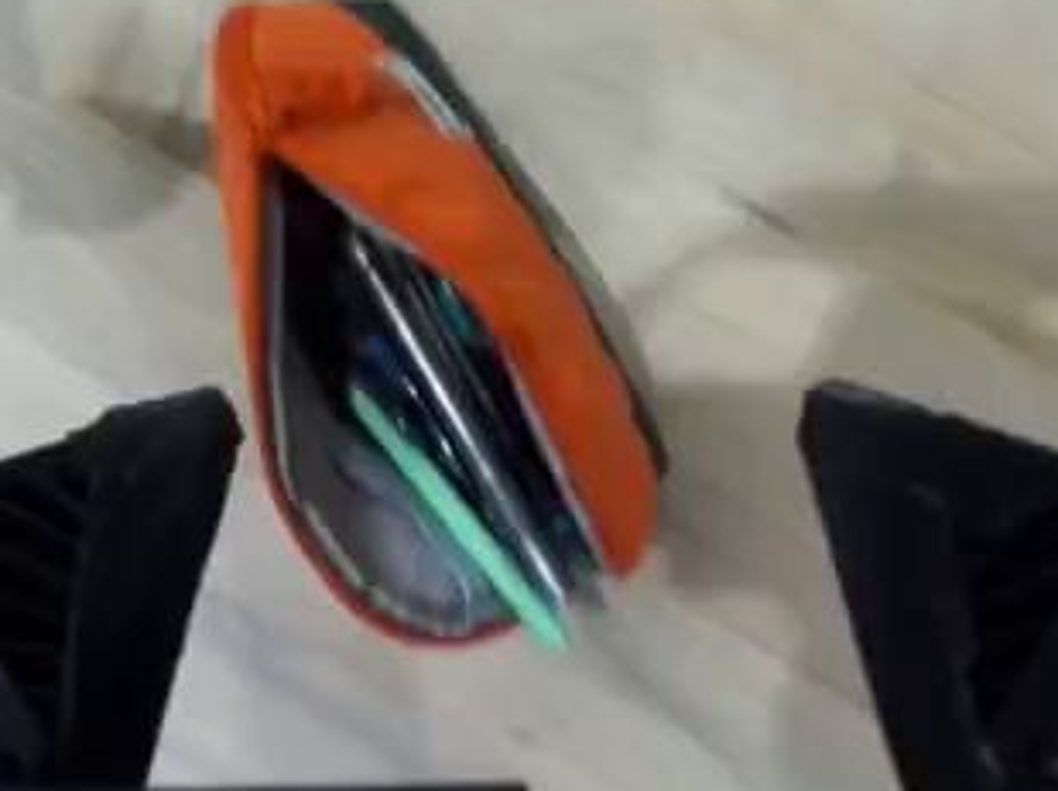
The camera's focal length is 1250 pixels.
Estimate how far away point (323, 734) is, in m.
0.484
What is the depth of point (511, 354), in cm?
35.8
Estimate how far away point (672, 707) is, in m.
0.458
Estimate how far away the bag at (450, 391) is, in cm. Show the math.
True size: about 22.4 cm
Endpoints: (388, 6), (490, 635)
Size in the image = sqrt((490 - 388)^2 + (635 - 6)^2) = 637 px
Distance = focal length * true size / size in the image = 1250 * 22.4 / 637 = 44.0 cm
